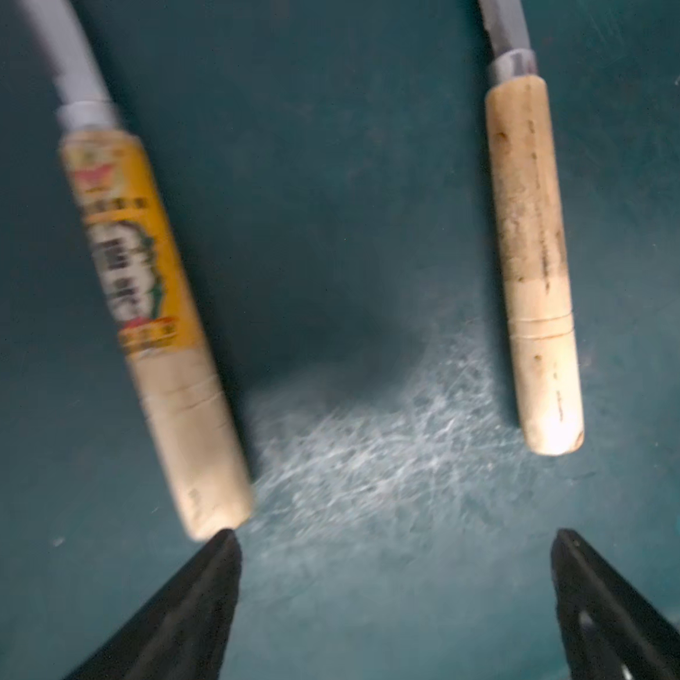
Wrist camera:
Input: How far apart sideways are the gripper tips and the handle at <518, 117>, and in what direction?
Output: right 4.1cm
Input: Is the gripper more to the left than the grey blade at <507, 35> is?
Output: yes
Input: Along the approach axis only, how far from the fingertips to the grey blade at <507, 35>?
Output: 10.6cm
Input: need the TCP aimed at the handle at <518, 117>, camera frame up or down?
Output: up
Input: Determine if the end effector, advanced 4cm along its pointing direction, would still be short of the handle at <518, 117>.
Output: yes
Input: How much up-down offset separates the grey blade at <507, 35> from the TCP's approach line in the tool frame?
Output: up 11.6cm
